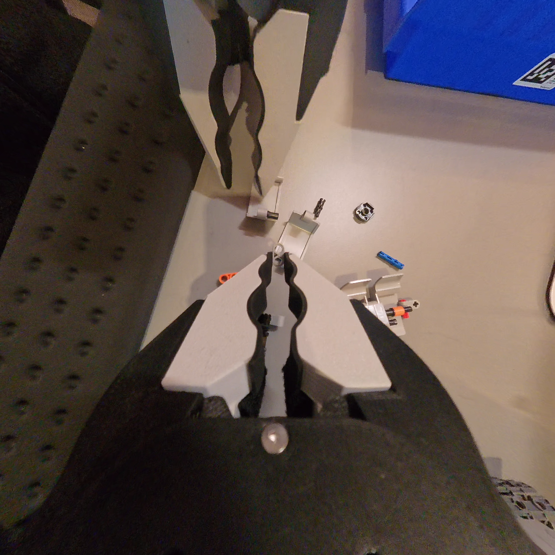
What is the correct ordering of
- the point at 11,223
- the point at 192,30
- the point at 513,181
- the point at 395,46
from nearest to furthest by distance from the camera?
the point at 192,30 < the point at 11,223 < the point at 395,46 < the point at 513,181

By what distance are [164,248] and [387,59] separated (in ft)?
0.841

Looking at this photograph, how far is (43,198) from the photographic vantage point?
15.5 centimetres

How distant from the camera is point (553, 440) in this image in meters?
0.210

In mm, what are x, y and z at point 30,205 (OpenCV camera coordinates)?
(-164, -48, 154)

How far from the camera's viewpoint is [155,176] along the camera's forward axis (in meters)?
0.166

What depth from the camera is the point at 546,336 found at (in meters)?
0.218

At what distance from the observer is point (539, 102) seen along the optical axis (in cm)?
23.3

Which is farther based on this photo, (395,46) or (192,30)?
(395,46)

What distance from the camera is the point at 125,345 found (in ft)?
0.524

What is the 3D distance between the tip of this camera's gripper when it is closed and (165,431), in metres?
0.116

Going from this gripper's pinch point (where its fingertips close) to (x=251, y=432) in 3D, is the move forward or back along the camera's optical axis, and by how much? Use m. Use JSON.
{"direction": "back", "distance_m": 0.102}

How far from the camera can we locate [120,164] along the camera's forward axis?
16.3 cm

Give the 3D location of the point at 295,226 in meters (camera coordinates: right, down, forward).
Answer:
(0.015, -0.042, 0.195)

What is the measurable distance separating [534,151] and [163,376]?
365mm

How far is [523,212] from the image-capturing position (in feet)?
0.737

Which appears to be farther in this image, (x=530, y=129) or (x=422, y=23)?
(x=530, y=129)

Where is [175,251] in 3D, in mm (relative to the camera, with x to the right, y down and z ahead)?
(-80, -21, 184)

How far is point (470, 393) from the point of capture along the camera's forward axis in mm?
204

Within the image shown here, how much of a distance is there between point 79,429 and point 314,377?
0.565ft

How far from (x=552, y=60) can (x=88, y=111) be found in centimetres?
36.2

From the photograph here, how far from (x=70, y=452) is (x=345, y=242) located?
243 mm

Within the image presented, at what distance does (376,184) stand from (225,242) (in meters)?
0.144

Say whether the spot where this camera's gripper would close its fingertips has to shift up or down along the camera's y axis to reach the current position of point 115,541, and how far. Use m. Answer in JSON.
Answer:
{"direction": "down", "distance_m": 0.057}

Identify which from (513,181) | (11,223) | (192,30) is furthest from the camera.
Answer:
(513,181)

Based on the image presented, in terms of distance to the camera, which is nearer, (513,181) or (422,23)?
(422,23)

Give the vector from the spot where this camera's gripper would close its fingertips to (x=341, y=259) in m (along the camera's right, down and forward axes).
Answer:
(0.054, 0.000, 0.047)
